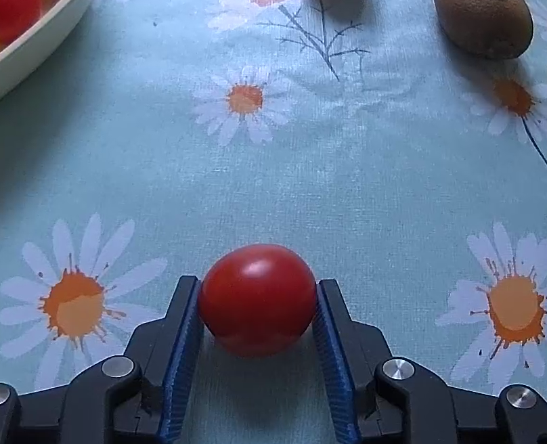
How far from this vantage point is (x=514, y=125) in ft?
0.540

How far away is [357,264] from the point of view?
0.449 ft

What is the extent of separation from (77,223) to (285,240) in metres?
0.074

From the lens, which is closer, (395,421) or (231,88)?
(395,421)

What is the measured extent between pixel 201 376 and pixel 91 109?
0.115 metres

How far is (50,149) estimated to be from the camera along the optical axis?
15.0 cm

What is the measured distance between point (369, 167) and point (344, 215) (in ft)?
0.075

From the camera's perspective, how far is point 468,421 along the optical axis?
0.228 ft

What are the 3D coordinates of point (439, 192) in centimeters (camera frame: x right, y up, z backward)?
(6.3, 1.0, -14.9)

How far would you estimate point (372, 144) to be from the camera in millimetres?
156

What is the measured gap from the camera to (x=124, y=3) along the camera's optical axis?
18.7 cm

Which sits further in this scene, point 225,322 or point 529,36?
point 529,36

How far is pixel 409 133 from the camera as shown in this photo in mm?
159

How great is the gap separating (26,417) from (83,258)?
0.075 metres

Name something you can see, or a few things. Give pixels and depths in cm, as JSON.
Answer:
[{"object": "daisy tablecloth", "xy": [263, 149], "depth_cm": 15.3}]

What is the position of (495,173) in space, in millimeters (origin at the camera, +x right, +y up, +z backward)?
(91, 18, -154)

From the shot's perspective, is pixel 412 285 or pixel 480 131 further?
pixel 480 131

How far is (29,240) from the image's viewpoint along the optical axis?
0.441ft
